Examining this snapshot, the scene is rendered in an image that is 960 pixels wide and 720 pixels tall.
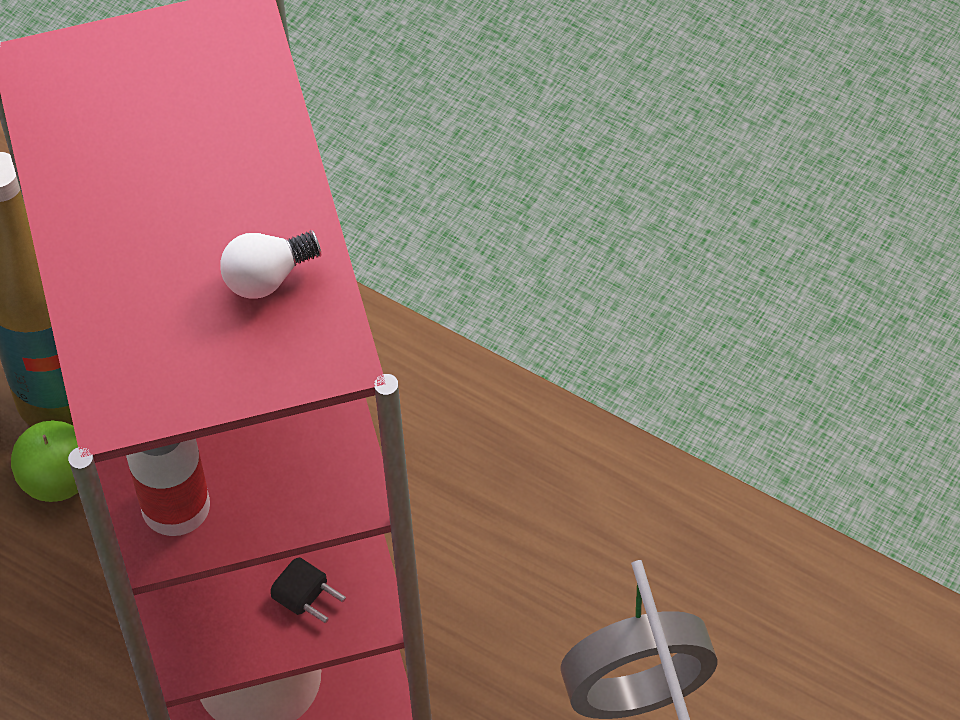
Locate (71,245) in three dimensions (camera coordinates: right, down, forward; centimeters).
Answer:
(-23.8, -6.7, 165.7)

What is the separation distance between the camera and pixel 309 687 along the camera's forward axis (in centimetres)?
202.9

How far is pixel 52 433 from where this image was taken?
2120 millimetres

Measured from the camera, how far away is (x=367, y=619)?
6.232ft

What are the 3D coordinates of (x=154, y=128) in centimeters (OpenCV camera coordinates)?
(-19.4, -13.8, 169.8)

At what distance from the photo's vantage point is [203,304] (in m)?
1.634

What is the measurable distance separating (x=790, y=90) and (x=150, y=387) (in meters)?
1.694

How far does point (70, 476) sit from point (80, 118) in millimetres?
477

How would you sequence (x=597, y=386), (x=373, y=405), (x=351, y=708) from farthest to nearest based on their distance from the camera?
(x=597, y=386), (x=373, y=405), (x=351, y=708)

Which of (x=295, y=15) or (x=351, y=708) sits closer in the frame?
(x=351, y=708)

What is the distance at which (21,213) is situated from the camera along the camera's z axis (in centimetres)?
197.3

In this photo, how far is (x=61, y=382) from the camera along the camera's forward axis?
83.47 inches

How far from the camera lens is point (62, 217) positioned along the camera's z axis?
1.667 metres

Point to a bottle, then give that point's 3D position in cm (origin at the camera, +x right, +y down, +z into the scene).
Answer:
[171,487], at (-18.4, 7.6, 169.4)

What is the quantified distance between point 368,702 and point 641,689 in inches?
10.83

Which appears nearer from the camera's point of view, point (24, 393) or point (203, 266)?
point (203, 266)

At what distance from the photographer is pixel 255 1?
68.73 inches

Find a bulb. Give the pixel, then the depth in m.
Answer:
(264, 261), 1.607 m

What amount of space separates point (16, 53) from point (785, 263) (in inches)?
57.88
